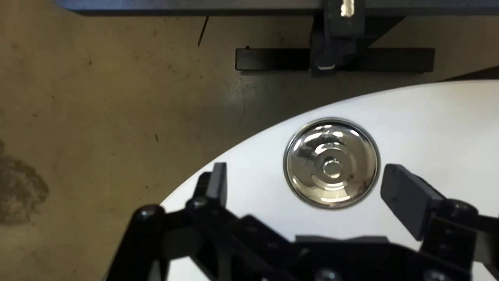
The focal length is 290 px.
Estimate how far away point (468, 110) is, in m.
0.262
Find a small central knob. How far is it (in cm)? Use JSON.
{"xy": [332, 168], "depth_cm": 27.9}
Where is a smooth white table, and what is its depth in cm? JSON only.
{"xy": [437, 128], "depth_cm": 26.8}
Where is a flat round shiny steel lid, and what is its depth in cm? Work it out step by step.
Position in the image: (312, 175)
Endpoints: (284, 159), (378, 170)
Span in pixels = √((378 − 284)² + (170 − 159)²) = 95 px
Physical span ≈ 8.9 cm
Distance from the camera = focal length × physical span / span in pixels = 290 × 8.9 / 95 = 27.2 cm
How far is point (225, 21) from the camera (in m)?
1.030
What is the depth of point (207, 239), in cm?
10.9
